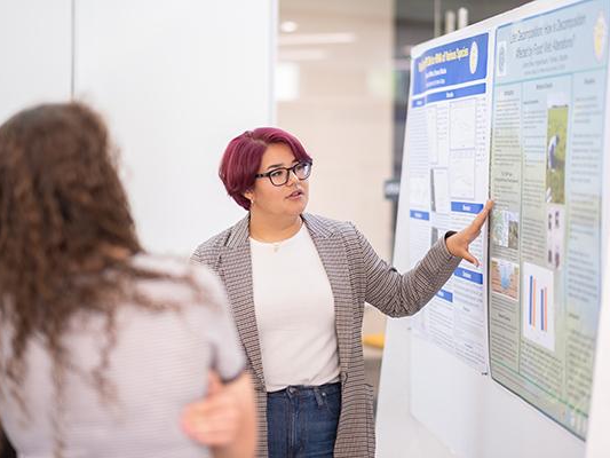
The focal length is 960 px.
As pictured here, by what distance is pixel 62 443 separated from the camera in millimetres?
1539

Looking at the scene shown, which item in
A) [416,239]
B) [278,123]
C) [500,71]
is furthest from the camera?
[278,123]

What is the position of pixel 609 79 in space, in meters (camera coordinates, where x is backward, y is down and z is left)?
(-2.06, -0.32, -0.66)

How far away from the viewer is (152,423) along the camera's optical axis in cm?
153

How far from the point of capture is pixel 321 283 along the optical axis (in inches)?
106

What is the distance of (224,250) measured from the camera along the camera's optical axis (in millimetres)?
2746

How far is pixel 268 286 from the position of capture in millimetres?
2669

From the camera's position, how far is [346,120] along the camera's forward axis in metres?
7.11

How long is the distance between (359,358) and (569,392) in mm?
671

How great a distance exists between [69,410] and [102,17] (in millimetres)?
2595

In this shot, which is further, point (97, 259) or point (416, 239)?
point (416, 239)

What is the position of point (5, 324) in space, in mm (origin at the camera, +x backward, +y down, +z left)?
(-1551, 155, 485)

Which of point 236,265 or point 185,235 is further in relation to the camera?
point 185,235

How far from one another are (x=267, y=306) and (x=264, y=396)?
0.25m

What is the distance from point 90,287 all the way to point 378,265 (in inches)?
56.4

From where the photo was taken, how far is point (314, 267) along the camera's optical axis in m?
2.72

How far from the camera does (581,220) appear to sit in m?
2.17

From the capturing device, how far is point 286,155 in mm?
2727

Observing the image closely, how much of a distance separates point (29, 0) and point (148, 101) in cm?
60

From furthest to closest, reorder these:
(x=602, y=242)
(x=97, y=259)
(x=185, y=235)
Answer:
(x=185, y=235) > (x=602, y=242) > (x=97, y=259)

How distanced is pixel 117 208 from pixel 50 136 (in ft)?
0.50

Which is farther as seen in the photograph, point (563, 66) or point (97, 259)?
point (563, 66)

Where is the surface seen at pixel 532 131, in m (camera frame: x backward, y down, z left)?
(-2.40, -0.25, -0.57)
